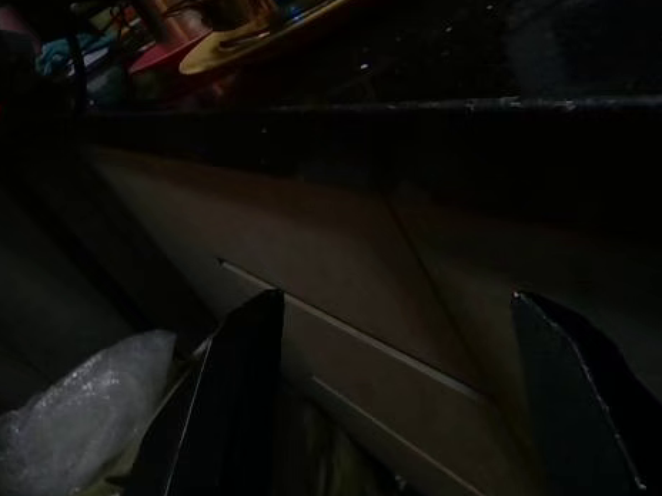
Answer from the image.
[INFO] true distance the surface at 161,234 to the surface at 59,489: 0.422 m
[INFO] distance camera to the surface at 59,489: 0.911 m
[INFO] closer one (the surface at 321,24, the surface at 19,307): the surface at 321,24
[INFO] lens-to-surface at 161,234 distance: 0.899 m
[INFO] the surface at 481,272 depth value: 0.268 m
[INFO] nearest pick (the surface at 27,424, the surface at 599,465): the surface at 599,465
